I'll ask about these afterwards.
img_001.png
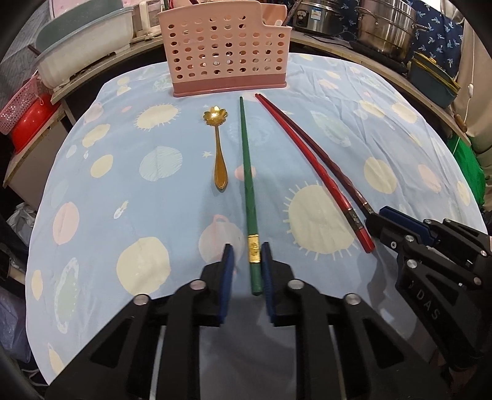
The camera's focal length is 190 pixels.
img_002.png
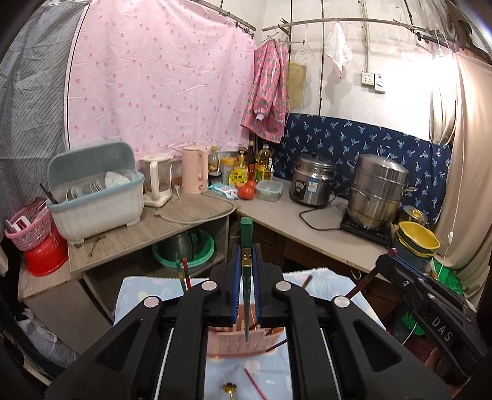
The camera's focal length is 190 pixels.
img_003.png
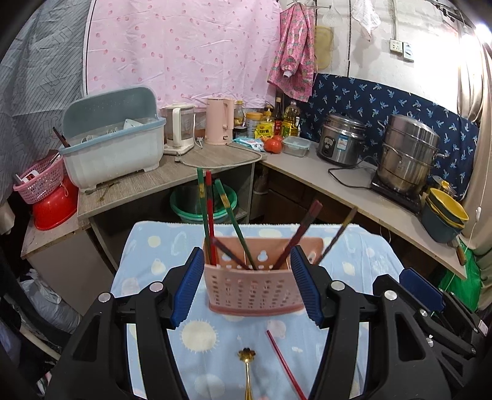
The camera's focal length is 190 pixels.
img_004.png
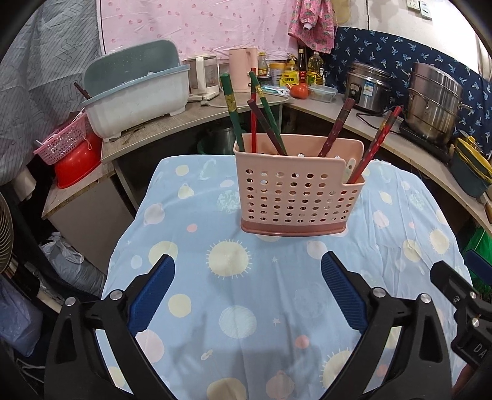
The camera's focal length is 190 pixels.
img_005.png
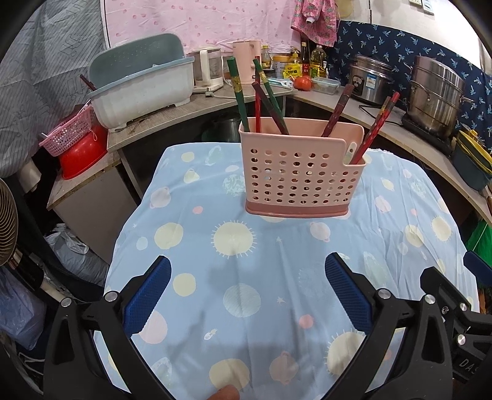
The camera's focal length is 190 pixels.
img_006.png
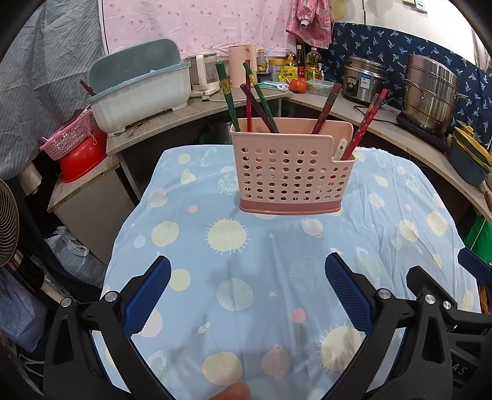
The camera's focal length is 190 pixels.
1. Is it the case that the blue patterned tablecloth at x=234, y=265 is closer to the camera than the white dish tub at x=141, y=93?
yes
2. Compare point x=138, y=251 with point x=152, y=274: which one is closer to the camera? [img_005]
point x=152, y=274
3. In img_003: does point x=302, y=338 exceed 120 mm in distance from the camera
yes
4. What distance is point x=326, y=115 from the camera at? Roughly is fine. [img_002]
approx. 1161 mm
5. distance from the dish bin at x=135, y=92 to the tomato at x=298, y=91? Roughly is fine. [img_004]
approx. 757 mm
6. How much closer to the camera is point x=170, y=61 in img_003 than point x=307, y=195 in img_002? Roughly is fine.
347 mm
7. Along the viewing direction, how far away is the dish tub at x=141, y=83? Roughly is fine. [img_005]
approx. 464 mm
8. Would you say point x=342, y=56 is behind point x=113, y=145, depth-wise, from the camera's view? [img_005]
yes
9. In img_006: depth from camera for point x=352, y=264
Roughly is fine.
approx. 238 mm
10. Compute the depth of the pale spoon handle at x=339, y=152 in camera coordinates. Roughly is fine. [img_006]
approx. 287 mm
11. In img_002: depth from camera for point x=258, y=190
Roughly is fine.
approx. 1070 mm
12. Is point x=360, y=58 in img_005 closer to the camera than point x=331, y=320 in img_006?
no
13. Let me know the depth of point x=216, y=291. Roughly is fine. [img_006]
approx. 230 mm
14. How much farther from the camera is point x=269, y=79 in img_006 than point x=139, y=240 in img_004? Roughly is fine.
672 mm
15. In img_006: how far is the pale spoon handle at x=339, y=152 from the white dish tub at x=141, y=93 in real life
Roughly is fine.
approx. 626 mm
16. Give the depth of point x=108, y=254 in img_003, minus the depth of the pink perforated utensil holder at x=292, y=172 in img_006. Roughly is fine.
291 mm
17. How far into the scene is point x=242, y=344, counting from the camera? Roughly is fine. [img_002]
approx. 292 mm
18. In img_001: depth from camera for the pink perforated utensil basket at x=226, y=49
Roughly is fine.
approx. 200 mm
